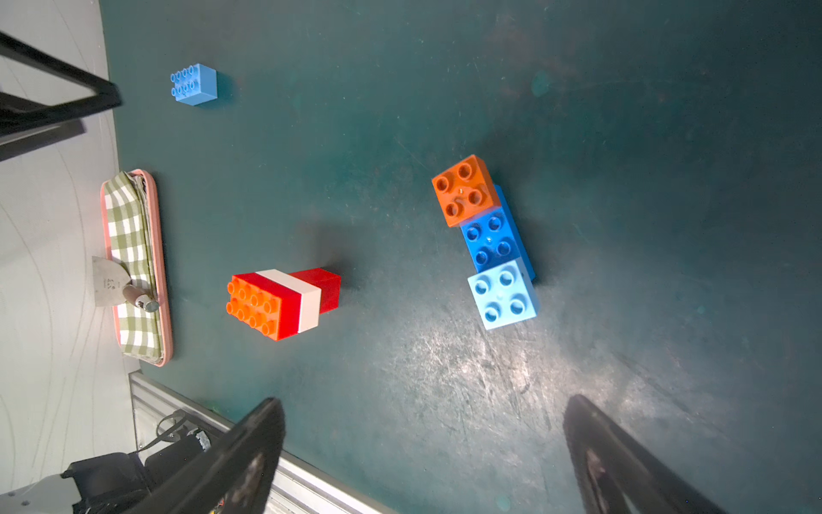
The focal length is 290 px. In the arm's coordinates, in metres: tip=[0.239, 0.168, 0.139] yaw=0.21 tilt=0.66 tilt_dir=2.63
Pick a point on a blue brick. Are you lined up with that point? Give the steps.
Blue brick: at (491, 240)
Spot straight below the gripper: (506, 320)
Error right in the image ≈ -0.006 m
Error up in the image ≈ 0.054 m
Image right, in the arm's axes = (cos(yaw), sin(yaw)) = (cos(0.21), sin(0.21)) = (0.978, 0.208)
Image up, in the arm's axes = (-sin(yaw), cos(yaw)) = (-0.208, 0.978)
Move = error right · image right + error up · image up = -0.006 · (0.978, 0.208) + 0.054 · (-0.208, 0.978) = (-0.017, 0.052) m
New position = tip + move = (0.239, 0.168) + (-0.017, 0.052) = (0.222, 0.220) m
Distance to move = √((-0.017)² + 0.052²) = 0.055 m
Lined up (within 0.02 m)? 0.055 ≥ 0.02, so no
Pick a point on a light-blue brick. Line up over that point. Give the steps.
Light-blue brick: at (502, 294)
Spot straight below the gripper: (506, 320)
Error right in the image ≈ 0.006 m
Error up in the image ≈ 0.025 m
Image right, in the arm's axes = (cos(yaw), sin(yaw)) = (cos(0.21), sin(0.21)) = (0.978, 0.208)
Image up, in the arm's axes = (-sin(yaw), cos(yaw)) = (-0.208, 0.978)
Move = error right · image right + error up · image up = 0.006 · (0.978, 0.208) + 0.025 · (-0.208, 0.978) = (0.001, 0.026) m
New position = tip + move = (0.239, 0.168) + (0.001, 0.026) = (0.240, 0.194) m
Distance to move = √(0.001² + 0.026²) = 0.026 m
Already lined up (within 0.02 m)? 0.026 ≥ 0.02, so no
